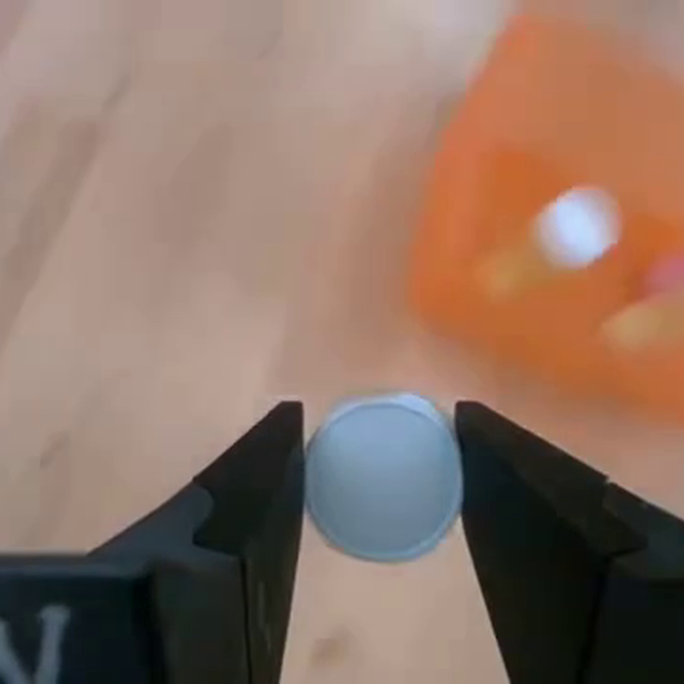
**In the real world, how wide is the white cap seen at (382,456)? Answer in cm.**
2.4

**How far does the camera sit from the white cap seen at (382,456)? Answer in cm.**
9.5

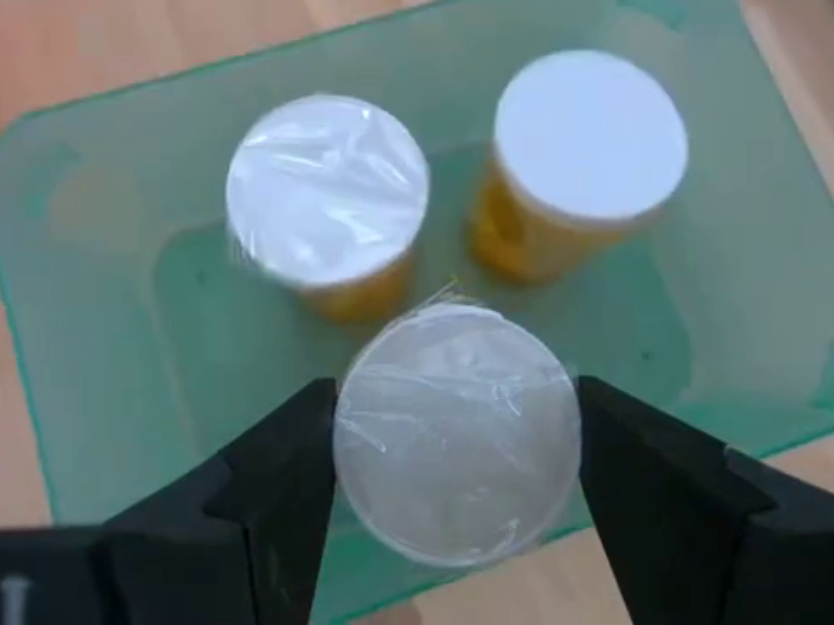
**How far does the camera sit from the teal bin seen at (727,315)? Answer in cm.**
18.5

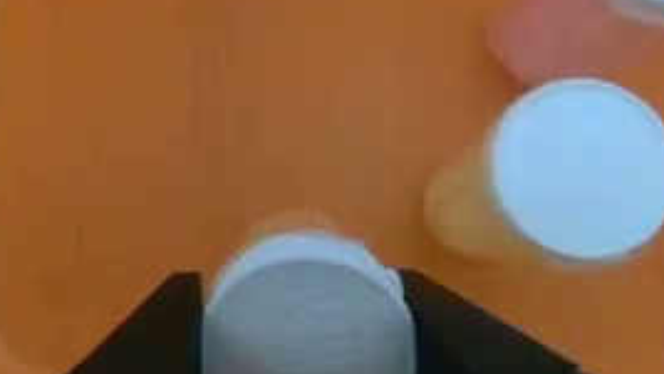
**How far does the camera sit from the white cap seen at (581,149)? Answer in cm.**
11.1

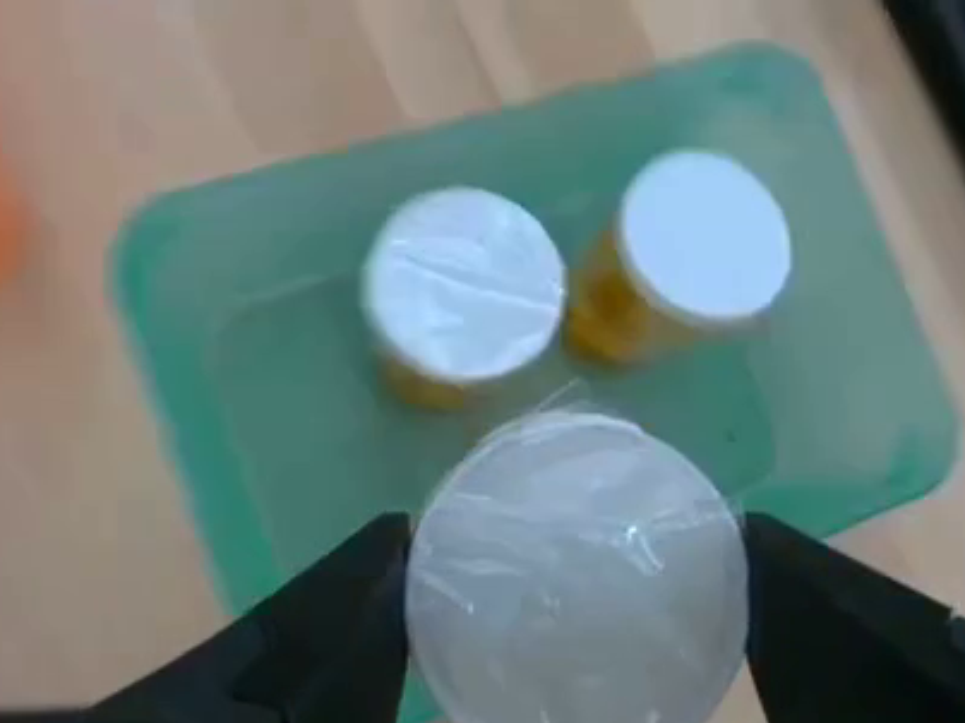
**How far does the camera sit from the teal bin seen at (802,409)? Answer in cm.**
26.5

